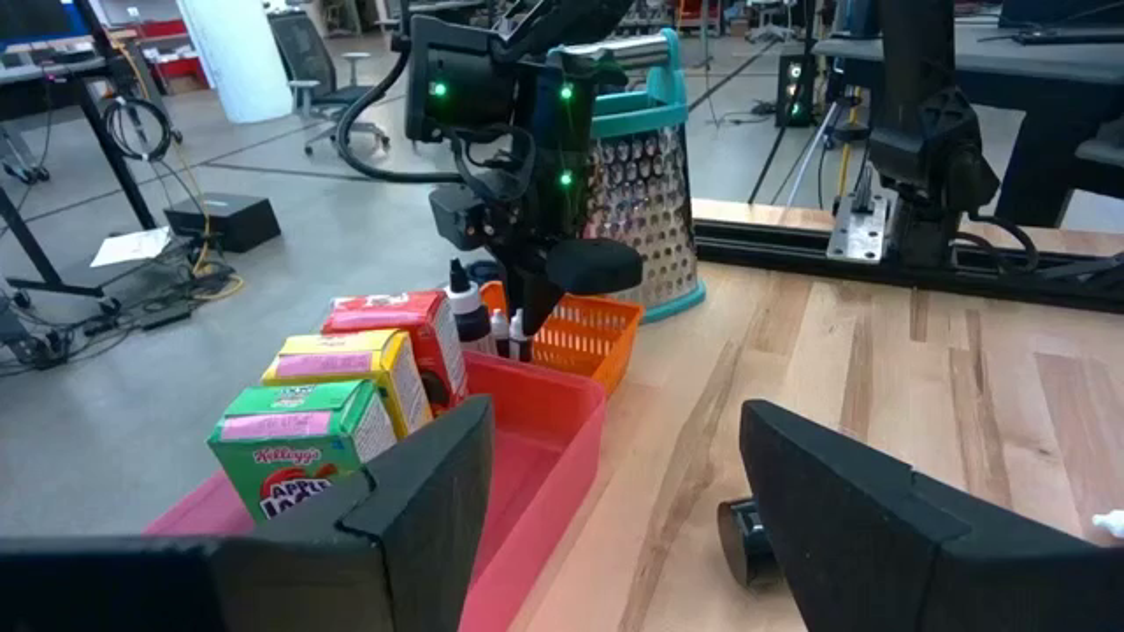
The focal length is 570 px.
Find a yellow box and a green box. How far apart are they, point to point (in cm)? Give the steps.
Yellow box: at (369, 353), depth ~ 31.1 cm
Green box: at (299, 436), depth ~ 26.8 cm
Offset across the image ~ 4.1 cm
Depth offset = 31.1 - 26.8 = 4.3 cm
Total distance = sqrt(offset across the image**2 + depth offset**2) = sqrt(4.1**2 + 4.3**2) = 5.9 cm
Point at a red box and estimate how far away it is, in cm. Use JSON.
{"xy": [548, 401], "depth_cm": 39.5}
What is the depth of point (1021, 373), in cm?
43.5
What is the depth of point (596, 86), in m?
0.39
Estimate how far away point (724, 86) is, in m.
4.68
